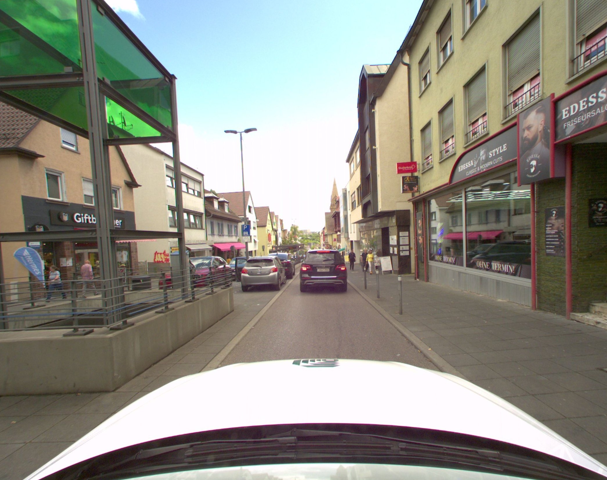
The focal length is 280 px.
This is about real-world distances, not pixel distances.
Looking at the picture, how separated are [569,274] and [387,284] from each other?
7.59 meters

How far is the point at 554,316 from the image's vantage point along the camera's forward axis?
16.7ft

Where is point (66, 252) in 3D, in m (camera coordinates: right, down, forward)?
(-11.72, 0.61, 14.26)

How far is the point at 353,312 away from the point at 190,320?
397 cm

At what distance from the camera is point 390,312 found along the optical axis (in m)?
6.88

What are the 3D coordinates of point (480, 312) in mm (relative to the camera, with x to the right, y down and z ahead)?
(3852, 1571, 5951)

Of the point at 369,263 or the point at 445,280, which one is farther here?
the point at 369,263

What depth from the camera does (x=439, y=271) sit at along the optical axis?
10.6m

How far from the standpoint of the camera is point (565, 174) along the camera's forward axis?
16.3ft

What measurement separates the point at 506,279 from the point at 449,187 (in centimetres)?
377

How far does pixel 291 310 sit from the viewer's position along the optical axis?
753 cm

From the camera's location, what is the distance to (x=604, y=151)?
4880 mm

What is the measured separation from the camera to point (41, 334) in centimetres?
333

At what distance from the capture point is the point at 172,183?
6433 mm

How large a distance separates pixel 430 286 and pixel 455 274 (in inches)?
42.9

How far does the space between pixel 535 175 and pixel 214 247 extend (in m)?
33.3

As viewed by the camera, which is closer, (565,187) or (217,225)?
(565,187)

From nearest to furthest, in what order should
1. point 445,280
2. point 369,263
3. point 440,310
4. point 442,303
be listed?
point 440,310 → point 442,303 → point 445,280 → point 369,263

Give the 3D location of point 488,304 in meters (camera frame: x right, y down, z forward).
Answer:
(4.43, 1.53, 6.53)

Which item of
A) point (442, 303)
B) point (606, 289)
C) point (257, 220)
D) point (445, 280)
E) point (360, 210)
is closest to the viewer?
point (606, 289)

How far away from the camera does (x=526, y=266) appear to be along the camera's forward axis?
20.2 ft

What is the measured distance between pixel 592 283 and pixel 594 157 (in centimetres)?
222

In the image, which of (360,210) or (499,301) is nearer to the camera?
(499,301)
